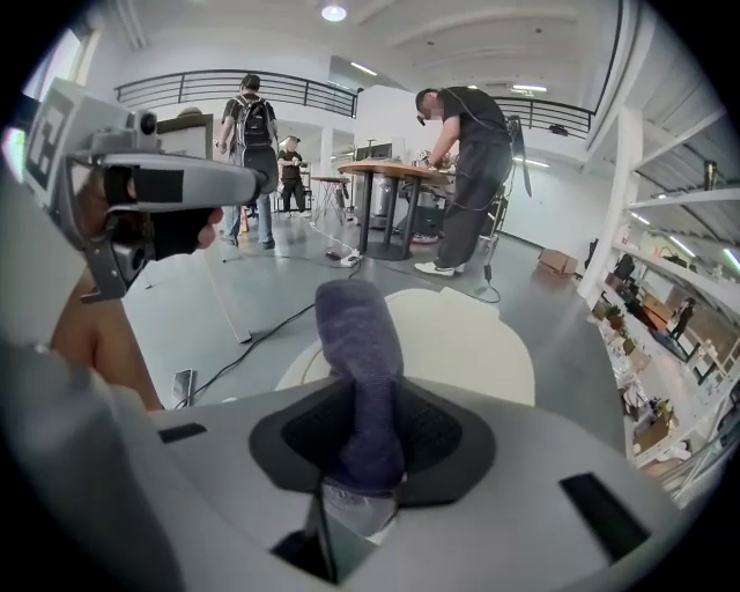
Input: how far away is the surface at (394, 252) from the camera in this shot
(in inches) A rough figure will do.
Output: 67 in
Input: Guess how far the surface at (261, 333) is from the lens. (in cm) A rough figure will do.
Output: 66 cm
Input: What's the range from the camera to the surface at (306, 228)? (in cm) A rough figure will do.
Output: 243 cm
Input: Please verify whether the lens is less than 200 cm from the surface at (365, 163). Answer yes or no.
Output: yes
